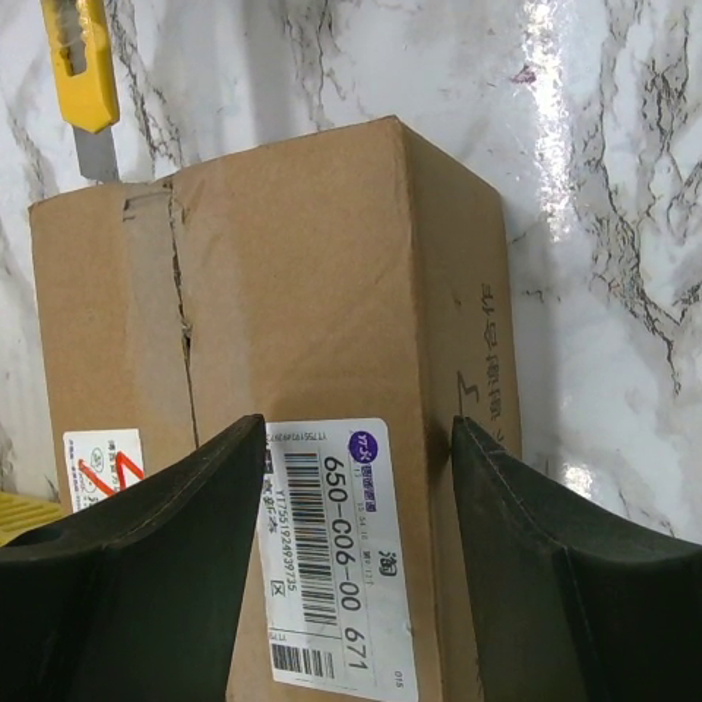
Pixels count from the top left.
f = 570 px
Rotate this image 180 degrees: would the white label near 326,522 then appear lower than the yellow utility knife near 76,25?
no
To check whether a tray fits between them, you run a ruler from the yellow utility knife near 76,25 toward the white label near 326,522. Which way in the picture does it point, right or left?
right
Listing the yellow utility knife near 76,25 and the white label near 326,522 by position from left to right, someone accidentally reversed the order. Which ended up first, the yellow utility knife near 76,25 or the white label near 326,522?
the white label
